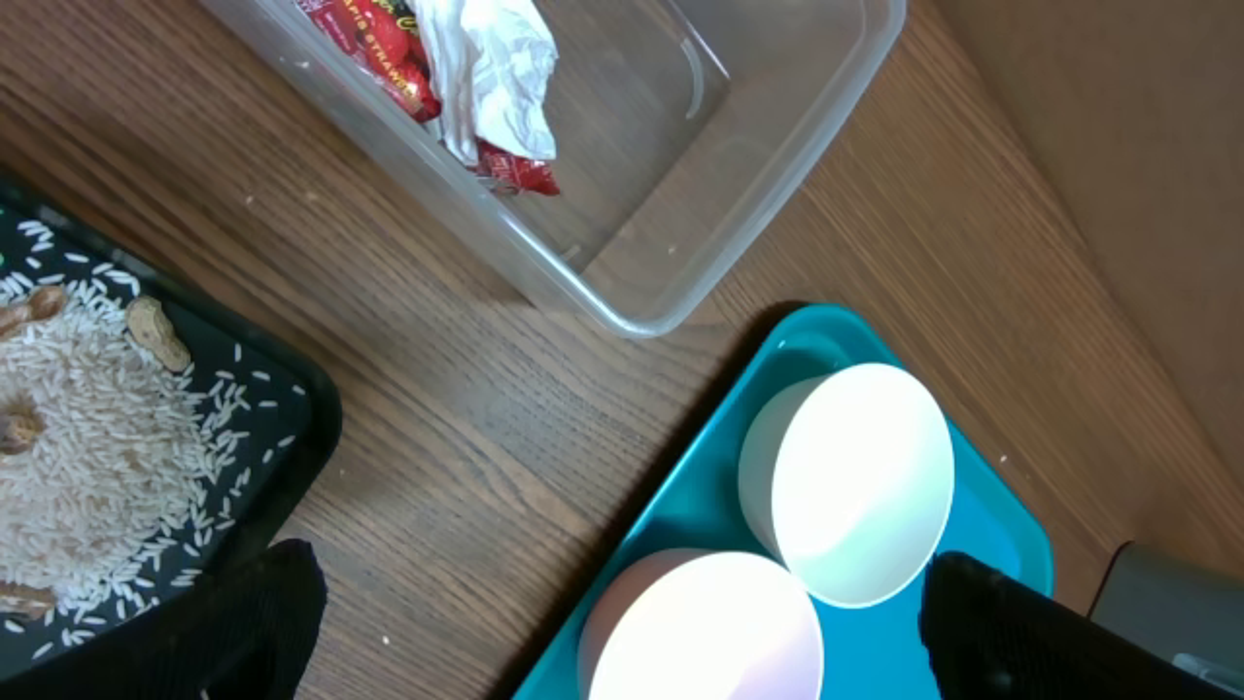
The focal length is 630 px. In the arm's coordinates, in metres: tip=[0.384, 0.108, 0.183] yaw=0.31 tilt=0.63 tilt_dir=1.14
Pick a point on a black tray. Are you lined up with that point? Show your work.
Black tray: at (304, 417)
Spot straight below the gripper: (424, 426)
Error right in the image ≈ -0.045 m
Error up in the image ≈ 0.006 m
Image right, in the arm's axes = (cos(yaw), sin(yaw)) = (cos(0.31), sin(0.31)) = (0.952, 0.305)
Image up, in the arm's axes = (-sin(yaw), cos(yaw)) = (-0.305, 0.952)
Move = error right × image right + error up × image up = -0.045 × (0.952, 0.305) + 0.006 × (-0.305, 0.952) = (-0.045, -0.008) m
Target = tip + move = (0.384, 0.108) + (-0.045, -0.008) = (0.339, 0.100) m
Length of the move = √((-0.045)² + (-0.008)²) = 0.046 m
Lined up (within 0.02 m)? 0.046 ≥ 0.02, so no
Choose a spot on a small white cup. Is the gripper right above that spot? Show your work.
Small white cup: at (848, 455)
Spot straight below the gripper: (424, 426)
Error right in the image ≈ 0.220 m
Error up in the image ≈ -0.024 m
Image right, in the arm's axes = (cos(yaw), sin(yaw)) = (cos(0.31), sin(0.31)) = (0.952, 0.305)
Image up, in the arm's axes = (-sin(yaw), cos(yaw)) = (-0.305, 0.952)
Move = error right × image right + error up × image up = 0.220 × (0.952, 0.305) + (-0.024) × (-0.305, 0.952) = (0.217, 0.044) m
Target = tip + move = (0.384, 0.108) + (0.217, 0.044) = (0.601, 0.152) m
Length of the move = √(0.217² + 0.044²) = 0.221 m
Lined up (within 0.02 m)? 0.221 ≥ 0.02, so no
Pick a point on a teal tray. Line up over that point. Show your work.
Teal tray: at (823, 339)
Spot straight below the gripper: (424, 426)
Error right in the image ≈ 0.211 m
Error up in the image ≈ 0.039 m
Image right, in the arm's axes = (cos(yaw), sin(yaw)) = (cos(0.31), sin(0.31)) = (0.952, 0.305)
Image up, in the arm's axes = (-sin(yaw), cos(yaw)) = (-0.305, 0.952)
Move = error right × image right + error up × image up = 0.211 × (0.952, 0.305) + 0.039 × (-0.305, 0.952) = (0.189, 0.101) m
Target = tip + move = (0.384, 0.108) + (0.189, 0.101) = (0.573, 0.209) m
Length of the move = √(0.189² + 0.101²) = 0.214 m
Lined up before moving (within 0.02 m)? 0.214 ≥ 0.02, so no
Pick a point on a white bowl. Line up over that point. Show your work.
White bowl: at (702, 632)
Spot straight below the gripper: (424, 426)
Error right in the image ≈ 0.126 m
Error up in the image ≈ -0.104 m
Image right, in the arm's axes = (cos(yaw), sin(yaw)) = (cos(0.31), sin(0.31)) = (0.952, 0.305)
Image up, in the arm's axes = (-sin(yaw), cos(yaw)) = (-0.305, 0.952)
Move = error right × image right + error up × image up = 0.126 × (0.952, 0.305) + (-0.104) × (-0.305, 0.952) = (0.152, -0.061) m
Target = tip + move = (0.384, 0.108) + (0.152, -0.061) = (0.536, 0.047) m
Length of the move = √(0.152² + (-0.061)²) = 0.164 m
Lined up before moving (within 0.02 m)? 0.164 ≥ 0.02, so no
